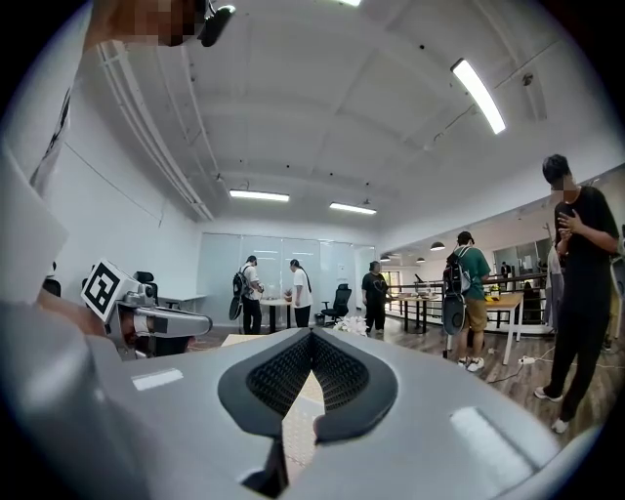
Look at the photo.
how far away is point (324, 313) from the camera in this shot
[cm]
340.1

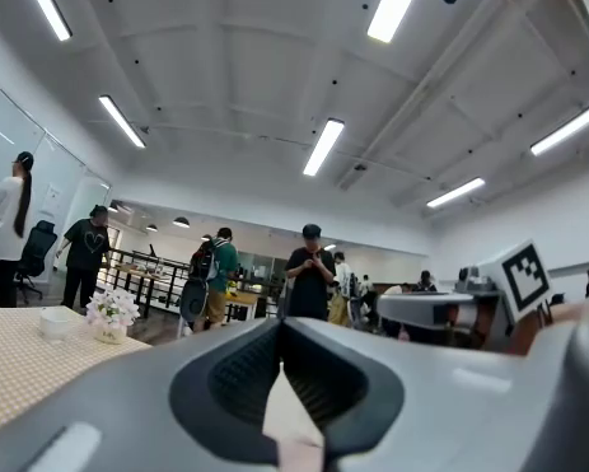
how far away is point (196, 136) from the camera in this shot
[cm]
346.3

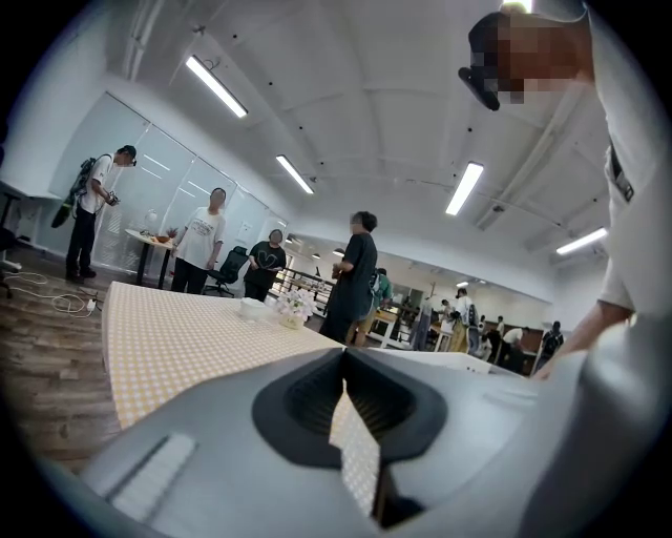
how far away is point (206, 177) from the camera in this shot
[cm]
222.4

